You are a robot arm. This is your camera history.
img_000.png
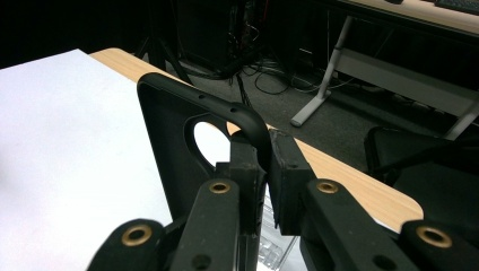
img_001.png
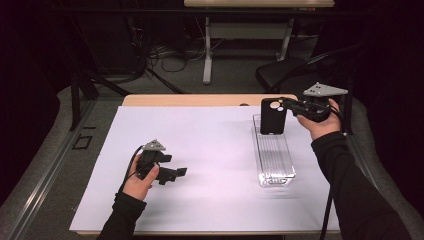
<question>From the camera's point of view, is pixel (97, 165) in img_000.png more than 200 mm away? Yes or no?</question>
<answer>Yes.</answer>
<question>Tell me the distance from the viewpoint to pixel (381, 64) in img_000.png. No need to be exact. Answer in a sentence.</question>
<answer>The camera sees pixel (381, 64) in img_000.png at a depth of 1379 mm.</answer>
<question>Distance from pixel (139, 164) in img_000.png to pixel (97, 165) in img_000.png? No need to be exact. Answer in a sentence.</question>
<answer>The real-world distance between pixel (97, 165) in img_000.png and pixel (139, 164) in img_000.png is approximately 59 mm.</answer>
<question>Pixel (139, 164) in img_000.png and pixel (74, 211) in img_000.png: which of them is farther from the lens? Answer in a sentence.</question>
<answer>Between pixel (139, 164) in img_000.png and pixel (74, 211) in img_000.png, the object deeper in the scene is pixel (139, 164) in img_000.png.</answer>
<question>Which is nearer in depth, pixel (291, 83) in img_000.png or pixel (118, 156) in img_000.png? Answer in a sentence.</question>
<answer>Of pixel (291, 83) in img_000.png and pixel (118, 156) in img_000.png, the shallower in depth is pixel (118, 156) in img_000.png.</answer>
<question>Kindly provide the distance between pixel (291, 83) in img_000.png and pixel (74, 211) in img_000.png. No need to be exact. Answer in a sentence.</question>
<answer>Between pixel (291, 83) in img_000.png and pixel (74, 211) in img_000.png, the distance is 1716 mm.</answer>
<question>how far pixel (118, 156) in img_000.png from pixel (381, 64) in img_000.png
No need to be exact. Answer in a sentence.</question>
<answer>The segment joining pixel (118, 156) in img_000.png and pixel (381, 64) in img_000.png has a length of 1477 mm.</answer>
